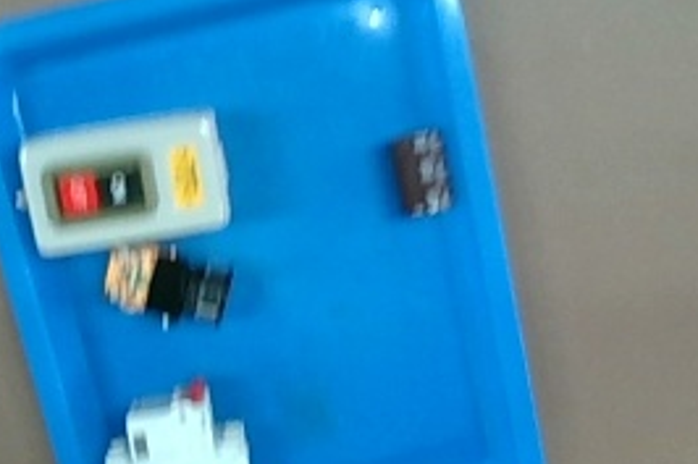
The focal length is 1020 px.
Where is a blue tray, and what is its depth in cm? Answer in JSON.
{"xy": [368, 357], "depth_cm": 58.4}
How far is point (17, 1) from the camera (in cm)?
53.9
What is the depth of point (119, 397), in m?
0.584
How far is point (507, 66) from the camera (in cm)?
55.4
